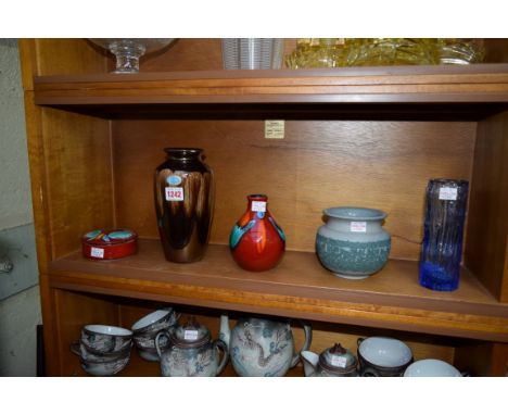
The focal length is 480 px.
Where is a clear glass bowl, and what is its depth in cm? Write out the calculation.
Location: (130, 51)
Opposite edges: (92, 42), (174, 39)
Apparent size = sqrt((174 - 92)^2 + (42 - 39)^2) = 82 px
True size ≈ 18.3 cm
Depth = focal length * true size / apparent size = 480 * 18.3 / 82 = 107.1 cm
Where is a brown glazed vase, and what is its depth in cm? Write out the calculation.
Location: (183, 204)
Opposite edges: (183, 148), (185, 262)
Apparent size = sqrt((185 - 183)^2 + (262 - 148)^2) = 114 px
True size ≈ 24.4 cm
Depth = focal length * true size / apparent size = 480 * 24.4 / 114 = 102.7 cm
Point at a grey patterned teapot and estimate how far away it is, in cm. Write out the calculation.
Location: (262, 346)
Opposite edges: (219, 337), (306, 349)
Apparent size = sqrt((306 - 219)^2 + (349 - 337)^2) = 88 px
True size ≈ 19.8 cm
Depth = focal length * true size / apparent size = 480 * 19.8 / 88 = 108.0 cm
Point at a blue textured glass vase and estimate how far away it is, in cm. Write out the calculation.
Location: (443, 234)
Opposite edges: (437, 290), (448, 179)
Apparent size = sqrt((448 - 437)^2 + (290 - 179)^2) = 112 px
True size ≈ 21.9 cm
Depth = focal length * true size / apparent size = 480 * 21.9 / 112 = 93.9 cm
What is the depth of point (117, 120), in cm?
121.8
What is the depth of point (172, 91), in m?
0.929
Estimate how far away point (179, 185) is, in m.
0.998
